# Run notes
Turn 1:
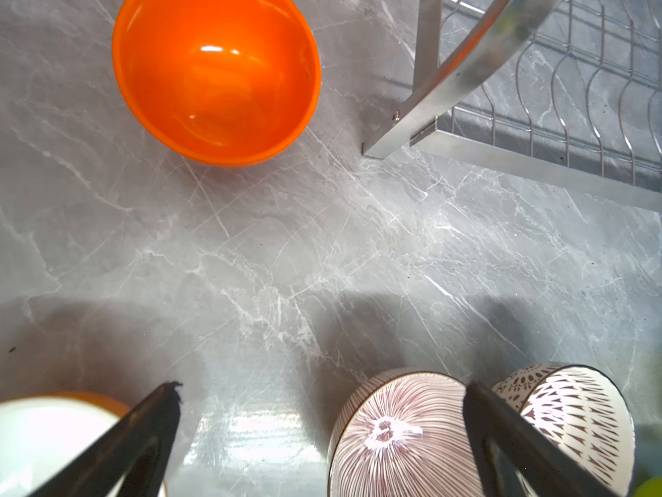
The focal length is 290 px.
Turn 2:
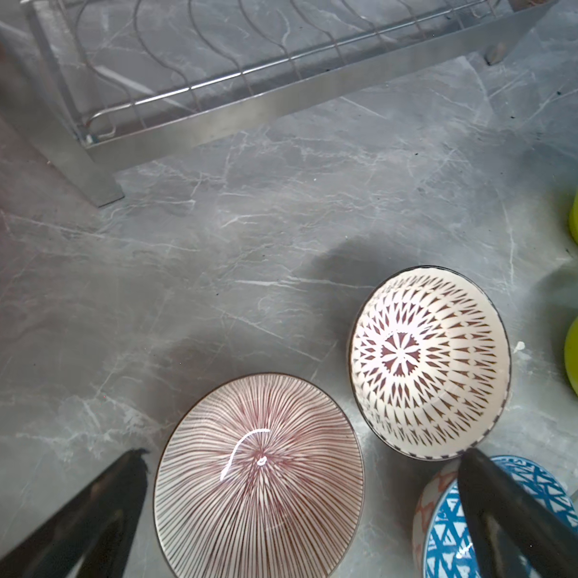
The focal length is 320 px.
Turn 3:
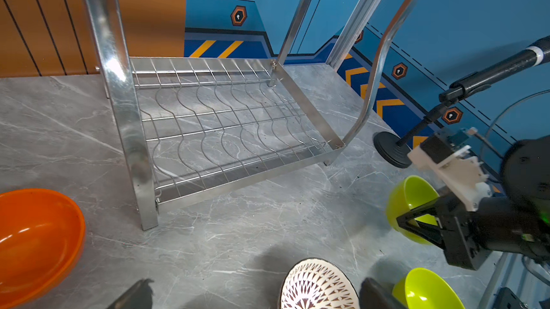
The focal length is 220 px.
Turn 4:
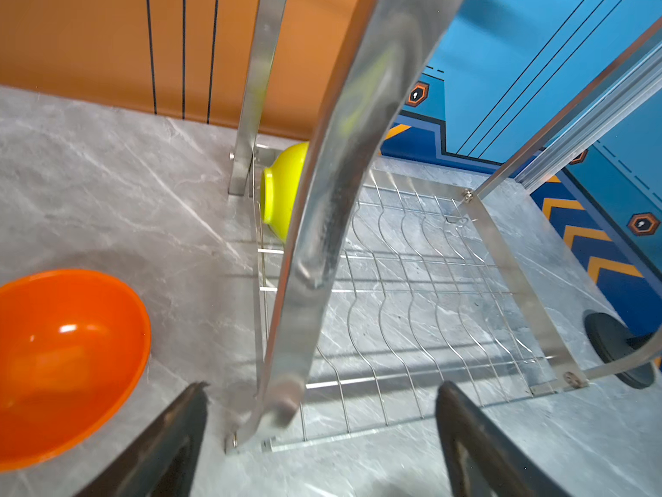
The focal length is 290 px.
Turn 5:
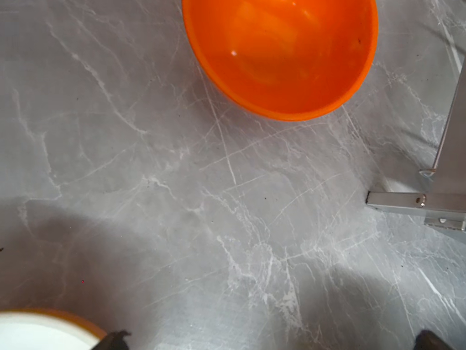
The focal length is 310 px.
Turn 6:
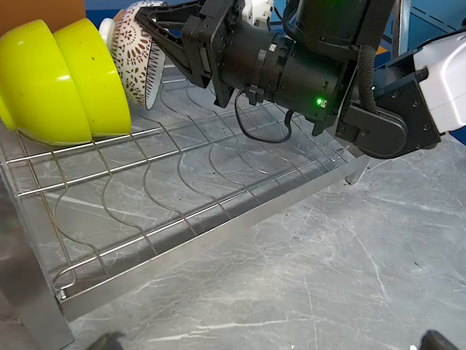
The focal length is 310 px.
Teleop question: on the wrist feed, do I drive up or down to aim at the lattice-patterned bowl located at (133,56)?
up

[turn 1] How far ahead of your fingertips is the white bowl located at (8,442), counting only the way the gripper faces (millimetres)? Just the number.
25

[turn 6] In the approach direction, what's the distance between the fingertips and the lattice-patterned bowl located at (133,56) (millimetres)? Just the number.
247

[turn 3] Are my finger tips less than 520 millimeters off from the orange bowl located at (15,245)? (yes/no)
yes

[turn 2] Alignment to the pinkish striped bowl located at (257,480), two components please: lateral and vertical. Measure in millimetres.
left 31; down 118

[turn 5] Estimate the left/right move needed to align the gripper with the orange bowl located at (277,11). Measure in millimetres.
right 3

